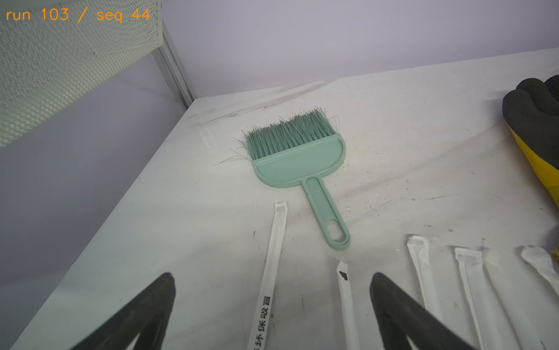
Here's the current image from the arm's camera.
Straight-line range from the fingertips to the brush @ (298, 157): 16.7 cm.
